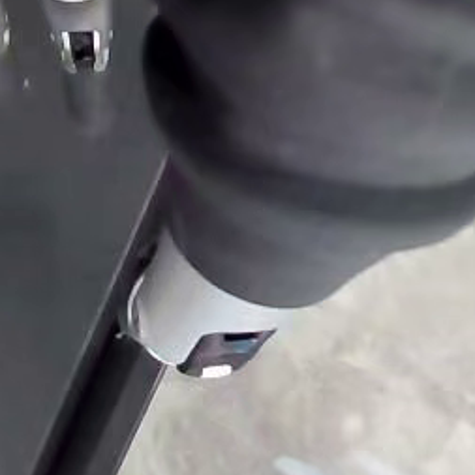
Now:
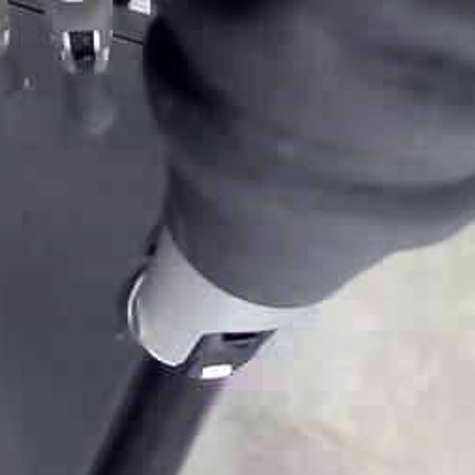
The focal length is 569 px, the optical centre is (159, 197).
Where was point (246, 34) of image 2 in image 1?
on the gripper
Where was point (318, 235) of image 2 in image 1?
on the gripper
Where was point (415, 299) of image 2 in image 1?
hidden
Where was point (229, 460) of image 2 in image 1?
hidden
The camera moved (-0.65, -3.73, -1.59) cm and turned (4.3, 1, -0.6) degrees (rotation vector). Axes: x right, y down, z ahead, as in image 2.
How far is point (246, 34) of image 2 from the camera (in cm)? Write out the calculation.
Same point in image 1: it moves with the camera, so can't triangulate
Depth ≈ 6.2 cm
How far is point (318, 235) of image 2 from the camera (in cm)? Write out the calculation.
Same point in image 1: it moves with the camera, so can't triangulate
Depth ≈ 7.5 cm
